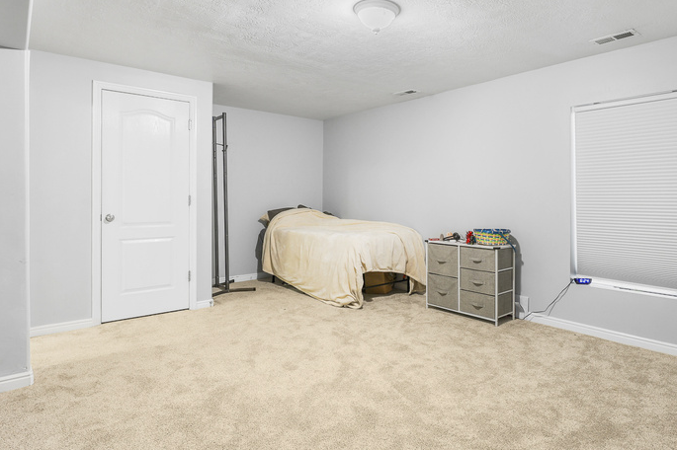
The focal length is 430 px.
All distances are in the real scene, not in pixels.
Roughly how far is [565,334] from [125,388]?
10.9ft

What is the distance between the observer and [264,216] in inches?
253

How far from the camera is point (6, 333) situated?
9.63ft

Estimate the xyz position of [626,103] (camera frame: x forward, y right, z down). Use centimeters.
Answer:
(317, 236, -100)

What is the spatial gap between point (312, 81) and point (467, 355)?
3152 mm

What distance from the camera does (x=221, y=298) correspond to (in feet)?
17.1

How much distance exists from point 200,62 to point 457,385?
11.5 ft

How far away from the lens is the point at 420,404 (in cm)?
236

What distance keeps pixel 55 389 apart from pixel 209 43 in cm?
263

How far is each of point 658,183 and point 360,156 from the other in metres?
3.88

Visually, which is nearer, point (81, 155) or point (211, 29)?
point (211, 29)

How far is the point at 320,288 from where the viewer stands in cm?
491

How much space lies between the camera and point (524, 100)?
391cm

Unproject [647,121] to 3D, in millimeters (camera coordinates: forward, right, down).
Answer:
(3052, 2460, -823)

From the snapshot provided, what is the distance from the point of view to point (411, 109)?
208 inches

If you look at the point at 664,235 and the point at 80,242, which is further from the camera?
the point at 80,242

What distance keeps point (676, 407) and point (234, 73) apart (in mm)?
4441

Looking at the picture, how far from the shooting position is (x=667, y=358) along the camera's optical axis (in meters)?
2.81

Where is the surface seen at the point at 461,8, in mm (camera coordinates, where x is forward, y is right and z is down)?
(2663, 805, -1405)

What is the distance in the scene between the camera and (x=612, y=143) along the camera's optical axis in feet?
10.7

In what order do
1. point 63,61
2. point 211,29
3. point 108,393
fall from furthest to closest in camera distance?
1. point 63,61
2. point 211,29
3. point 108,393

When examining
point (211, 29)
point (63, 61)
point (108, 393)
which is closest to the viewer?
point (108, 393)

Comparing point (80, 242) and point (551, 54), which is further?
point (80, 242)
